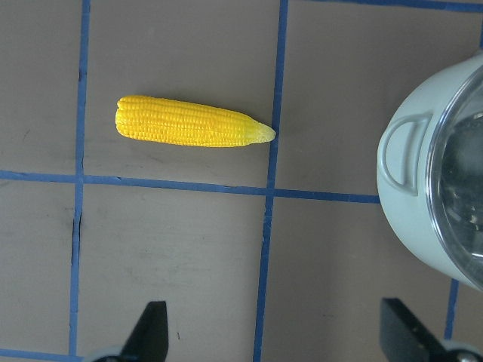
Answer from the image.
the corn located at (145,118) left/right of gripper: Left
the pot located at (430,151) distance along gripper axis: 138mm
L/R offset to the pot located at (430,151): 144mm to the right
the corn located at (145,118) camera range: 381mm
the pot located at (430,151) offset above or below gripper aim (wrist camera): 69mm up
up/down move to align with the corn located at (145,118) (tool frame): 103mm up
